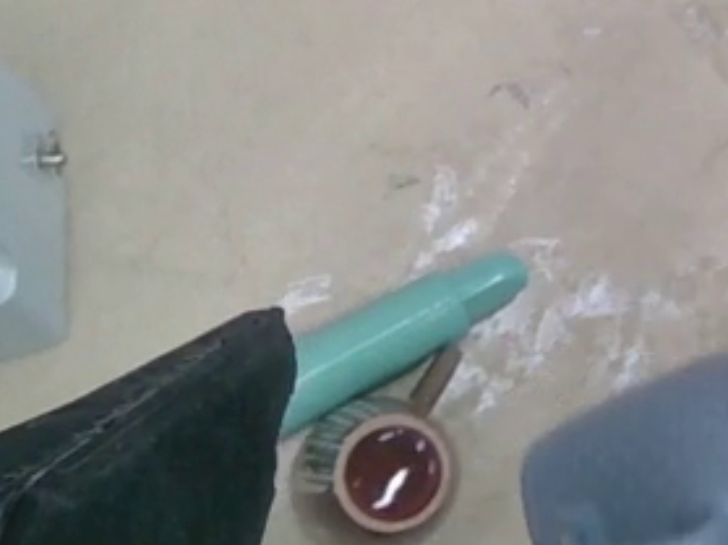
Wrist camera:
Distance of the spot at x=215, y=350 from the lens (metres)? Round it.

about 0.13 m

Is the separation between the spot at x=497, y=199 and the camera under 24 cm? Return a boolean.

false

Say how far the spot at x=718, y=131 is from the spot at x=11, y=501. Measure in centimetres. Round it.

about 51 cm

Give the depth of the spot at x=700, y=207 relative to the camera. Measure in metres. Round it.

about 0.54 m

